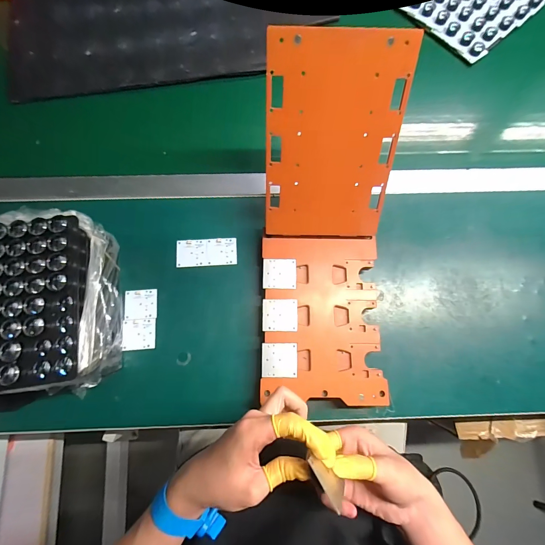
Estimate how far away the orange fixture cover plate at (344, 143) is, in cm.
35.4
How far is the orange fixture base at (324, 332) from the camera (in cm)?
42.5
